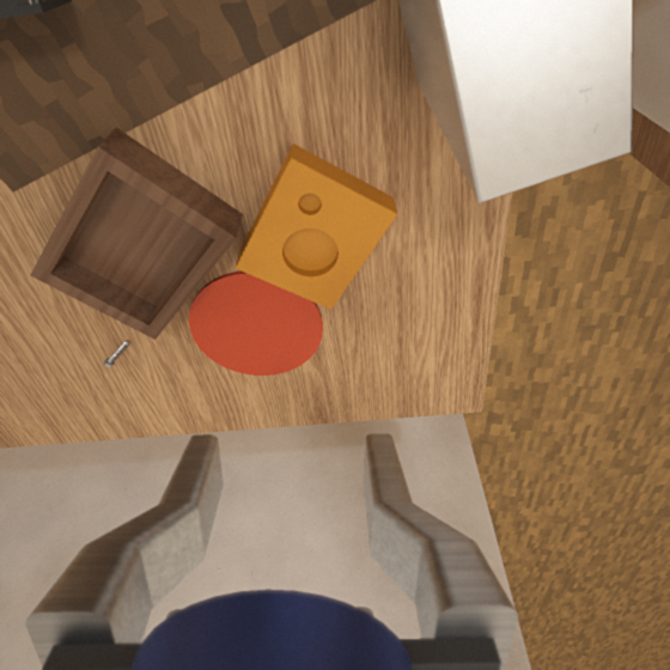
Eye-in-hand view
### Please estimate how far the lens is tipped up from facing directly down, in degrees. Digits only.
41

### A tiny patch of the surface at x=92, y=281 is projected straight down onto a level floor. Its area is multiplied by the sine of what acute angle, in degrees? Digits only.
0

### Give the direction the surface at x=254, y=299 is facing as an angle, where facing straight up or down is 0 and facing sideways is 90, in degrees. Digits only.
0

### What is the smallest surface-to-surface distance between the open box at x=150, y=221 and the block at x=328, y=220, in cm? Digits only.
0.8

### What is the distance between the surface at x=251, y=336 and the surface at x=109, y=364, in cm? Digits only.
11.2

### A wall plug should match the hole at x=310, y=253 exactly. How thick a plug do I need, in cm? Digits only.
3.3

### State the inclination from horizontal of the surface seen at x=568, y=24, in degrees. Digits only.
0

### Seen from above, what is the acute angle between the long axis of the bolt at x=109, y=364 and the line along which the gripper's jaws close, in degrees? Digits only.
47

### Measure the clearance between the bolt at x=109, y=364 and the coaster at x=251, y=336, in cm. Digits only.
4.7

